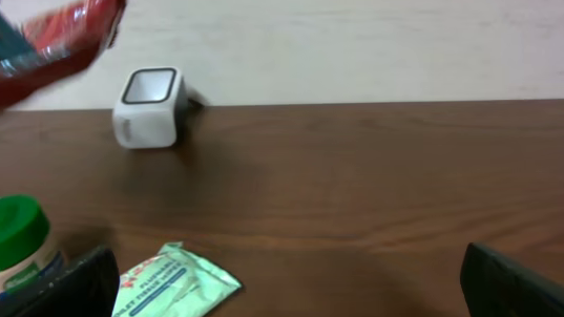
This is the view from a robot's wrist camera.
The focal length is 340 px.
Please report the left/right offset of the jar seen at x=7, y=253 from the gripper. Answer in inches. Round it. Use a full sentence.
The lateral offset of the jar seen at x=7, y=253 from the gripper fingertips is 8 in to the left.

how far is the hand from the teal packet seen at x=175, y=286 at the finger tips
Answer in inches. Round it. Use a full sentence.
Measured from the fingertips, the teal packet seen at x=175, y=286 is 8 in away.

Forward gap along the gripper's pointing direction between gripper tips and the jar seen at x=7, y=253 (inches)? Round it. Use a full sentence.
Along the gripper's pointing direction, the jar seen at x=7, y=253 lies ahead of the fingertips by 4 in.

